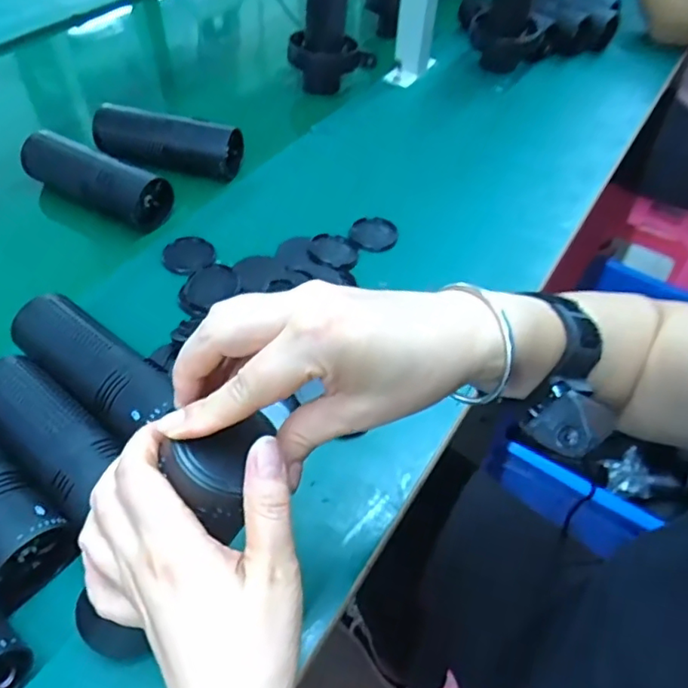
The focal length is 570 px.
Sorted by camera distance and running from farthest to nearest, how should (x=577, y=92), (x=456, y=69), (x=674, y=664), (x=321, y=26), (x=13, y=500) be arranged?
1. (x=577, y=92)
2. (x=456, y=69)
3. (x=321, y=26)
4. (x=13, y=500)
5. (x=674, y=664)

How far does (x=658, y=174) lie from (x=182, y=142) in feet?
2.91

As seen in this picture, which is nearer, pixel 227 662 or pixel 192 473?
pixel 227 662

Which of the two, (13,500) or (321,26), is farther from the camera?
(321,26)

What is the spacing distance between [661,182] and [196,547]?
1156mm

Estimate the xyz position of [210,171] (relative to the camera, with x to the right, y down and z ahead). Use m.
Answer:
(-0.152, -0.195, 0.644)

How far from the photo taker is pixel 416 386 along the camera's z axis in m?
0.24

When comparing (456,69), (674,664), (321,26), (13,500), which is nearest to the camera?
(674,664)

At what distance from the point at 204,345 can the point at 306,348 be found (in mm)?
47

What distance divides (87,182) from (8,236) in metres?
1.89

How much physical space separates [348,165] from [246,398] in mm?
585

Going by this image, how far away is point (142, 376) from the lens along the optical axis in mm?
402

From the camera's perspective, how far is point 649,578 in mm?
251

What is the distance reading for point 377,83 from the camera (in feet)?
2.71

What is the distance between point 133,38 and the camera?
1.17 meters

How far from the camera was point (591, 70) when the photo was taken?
1.01 metres

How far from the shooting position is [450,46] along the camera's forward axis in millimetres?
885

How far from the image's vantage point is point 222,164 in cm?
63.8

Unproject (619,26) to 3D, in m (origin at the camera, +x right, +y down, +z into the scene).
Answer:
(0.489, -0.564, 1.011)

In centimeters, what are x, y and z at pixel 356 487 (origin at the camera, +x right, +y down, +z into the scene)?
(0.9, 10.5, 41.5)

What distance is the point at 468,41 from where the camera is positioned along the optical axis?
2.891 feet

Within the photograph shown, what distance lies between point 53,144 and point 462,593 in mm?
617
